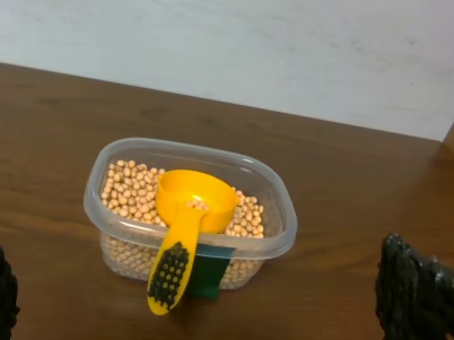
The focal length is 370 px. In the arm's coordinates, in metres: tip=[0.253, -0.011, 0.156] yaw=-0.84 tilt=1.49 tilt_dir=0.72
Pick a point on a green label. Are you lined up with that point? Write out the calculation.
Green label: pixel (209, 272)
Where the gripper would land if lowered vertically: below the image
Offset right in the image ≈ 0.039 m
Offset up in the image ≈ 0.126 m
Image right, in the arm's axes = (cos(yaw), sin(yaw)) = (cos(-0.84), sin(-0.84)) = (0.667, -0.745)
Image up, in the arm's axes = (-sin(yaw), cos(yaw)) = (0.745, 0.667)
Move = offset right × image right + offset up × image up = 0.039 × (0.667, -0.745) + 0.126 × (0.745, 0.667) = (0.120, 0.055) m
Target = tip + move = (0.253, -0.011) + (0.120, 0.055) = (0.373, 0.044) m
Distance to move = √(0.120² + 0.055²) = 0.132 m
Lined up (within 0.02 m)? 0.132 ≥ 0.02, so no
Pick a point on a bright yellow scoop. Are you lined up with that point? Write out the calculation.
Bright yellow scoop: pixel (182, 232)
Where the gripper would land if lowered vertically: below the image
Offset right in the image ≈ 0.011 m
Offset up in the image ≈ 0.112 m
Image right, in the arm's axes = (cos(yaw), sin(yaw)) = (cos(-0.84), sin(-0.84)) = (0.667, -0.745)
Image up, in the arm's axes = (-sin(yaw), cos(yaw)) = (0.745, 0.667)
Move = offset right × image right + offset up × image up = 0.011 × (0.667, -0.745) + 0.112 × (0.745, 0.667) = (0.091, 0.067) m
Target = tip + move = (0.253, -0.011) + (0.091, 0.067) = (0.344, 0.056) m
Distance to move = √(0.091² + 0.067²) = 0.113 m
Lined up (within 0.02 m)? 0.113 ≥ 0.02, so no
